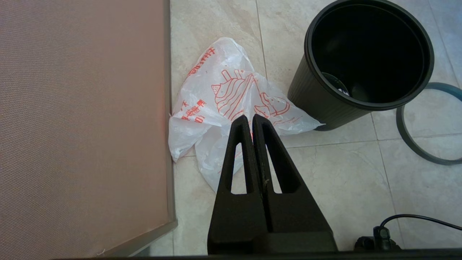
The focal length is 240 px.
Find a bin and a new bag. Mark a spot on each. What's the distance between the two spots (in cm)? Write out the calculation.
Bin: at (364, 61), depth ~ 63.3 cm
New bag: at (231, 108), depth ~ 64.4 cm
Offset across the image ~ 38.0 cm
Depth offset = 64.4 - 63.3 = 1.1 cm
Total distance = sqrt(offset across the image**2 + depth offset**2) = sqrt(38.0**2 + 1.1**2) = 38.0 cm
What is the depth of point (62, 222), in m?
0.27
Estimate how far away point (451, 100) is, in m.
0.73
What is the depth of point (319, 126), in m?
0.67
